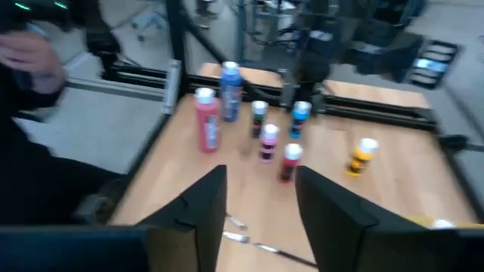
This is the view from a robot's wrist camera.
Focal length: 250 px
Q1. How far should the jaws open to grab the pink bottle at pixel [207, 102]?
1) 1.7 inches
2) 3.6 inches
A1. 1

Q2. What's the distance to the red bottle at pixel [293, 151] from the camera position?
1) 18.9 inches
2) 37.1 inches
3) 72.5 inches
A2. 1

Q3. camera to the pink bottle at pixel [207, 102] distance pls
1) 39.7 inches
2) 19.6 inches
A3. 2

